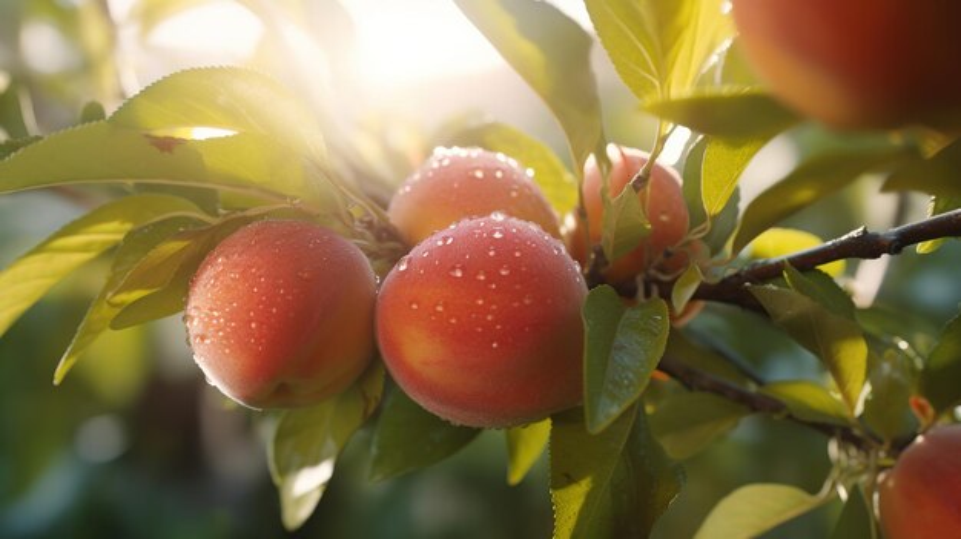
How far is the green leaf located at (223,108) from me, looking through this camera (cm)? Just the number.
45.7
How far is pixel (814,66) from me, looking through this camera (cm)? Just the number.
29.1
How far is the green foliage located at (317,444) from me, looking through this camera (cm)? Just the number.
55.9
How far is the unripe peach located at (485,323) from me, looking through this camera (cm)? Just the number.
44.1
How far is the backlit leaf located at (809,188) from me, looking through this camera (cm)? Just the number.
42.1
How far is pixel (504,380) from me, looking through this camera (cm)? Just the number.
44.1
